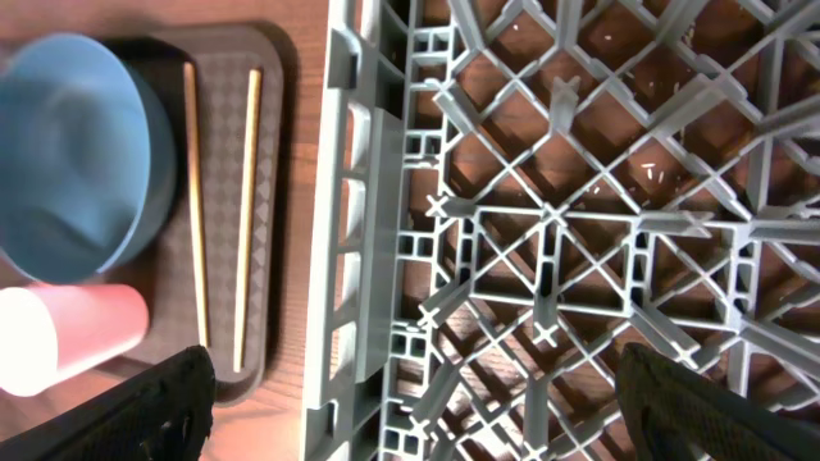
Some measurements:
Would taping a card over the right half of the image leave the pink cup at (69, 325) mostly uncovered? yes
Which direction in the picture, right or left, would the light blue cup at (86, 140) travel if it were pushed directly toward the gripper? right
